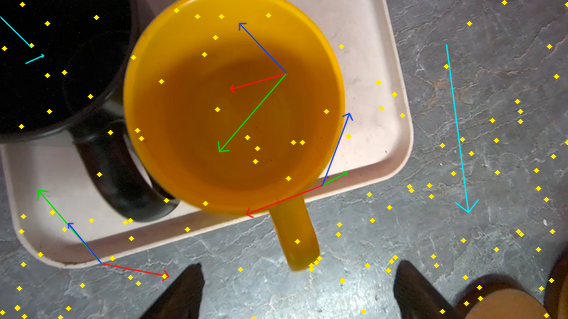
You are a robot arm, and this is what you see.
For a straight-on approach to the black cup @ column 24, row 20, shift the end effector 13.5 cm left and 7.5 cm up.
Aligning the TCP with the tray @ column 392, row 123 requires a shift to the right.
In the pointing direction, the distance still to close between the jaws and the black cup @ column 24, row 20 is 7.8 cm.
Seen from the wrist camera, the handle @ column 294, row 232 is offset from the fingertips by 0.1 cm left.
